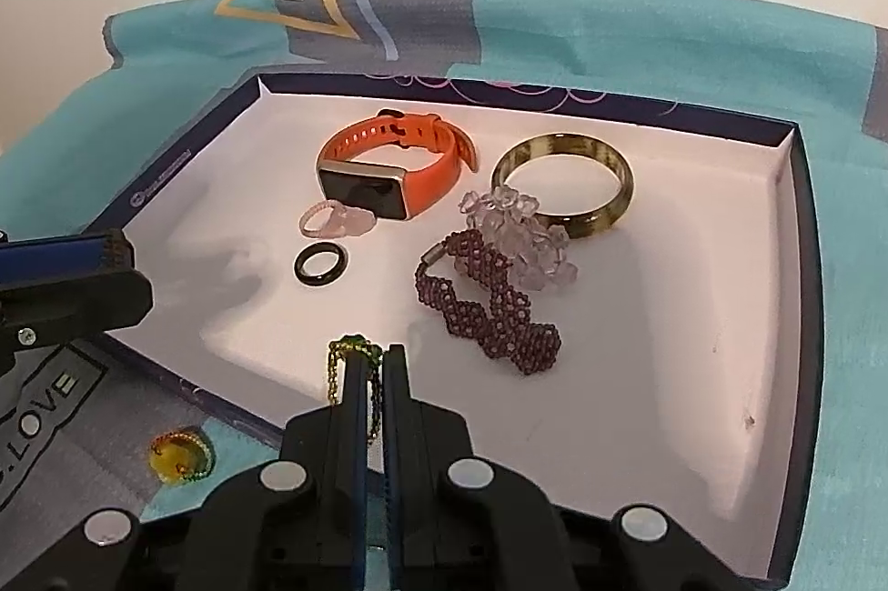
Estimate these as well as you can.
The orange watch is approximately 0.065 m in width.
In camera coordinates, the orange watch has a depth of 0.231 m.
